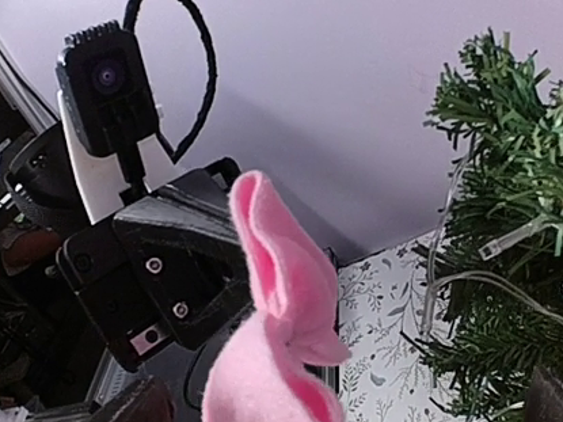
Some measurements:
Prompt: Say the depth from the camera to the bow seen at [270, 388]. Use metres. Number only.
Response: 0.092

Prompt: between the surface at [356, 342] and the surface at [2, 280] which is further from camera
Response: surface at [2, 280]

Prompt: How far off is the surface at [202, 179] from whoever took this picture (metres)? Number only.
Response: 0.189

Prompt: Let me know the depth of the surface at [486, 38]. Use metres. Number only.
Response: 0.162

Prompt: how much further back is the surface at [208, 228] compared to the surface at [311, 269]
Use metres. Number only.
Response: 0.035

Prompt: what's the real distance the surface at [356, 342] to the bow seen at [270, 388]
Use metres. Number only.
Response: 0.559

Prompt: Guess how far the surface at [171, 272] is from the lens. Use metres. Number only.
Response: 0.182

